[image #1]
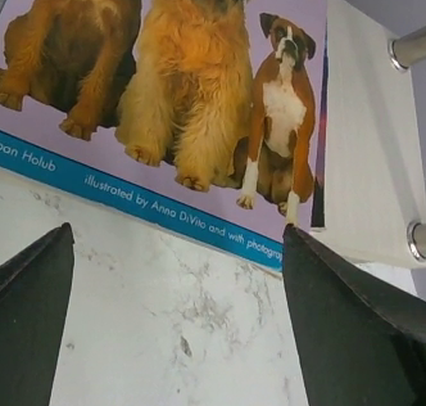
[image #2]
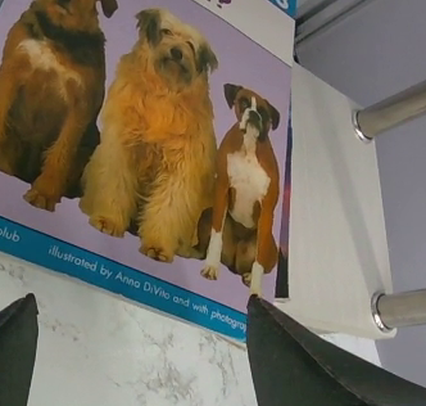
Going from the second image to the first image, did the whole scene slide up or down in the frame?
Up
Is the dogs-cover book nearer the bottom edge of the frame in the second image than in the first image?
Yes
